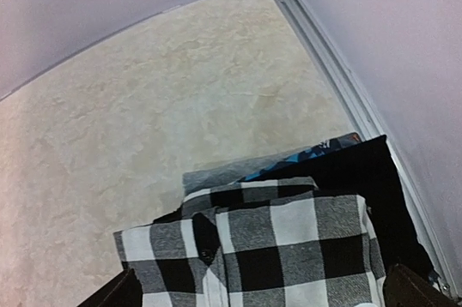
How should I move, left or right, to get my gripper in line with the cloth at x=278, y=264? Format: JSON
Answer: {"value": "right"}
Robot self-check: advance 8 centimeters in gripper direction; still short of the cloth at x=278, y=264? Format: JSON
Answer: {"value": true}
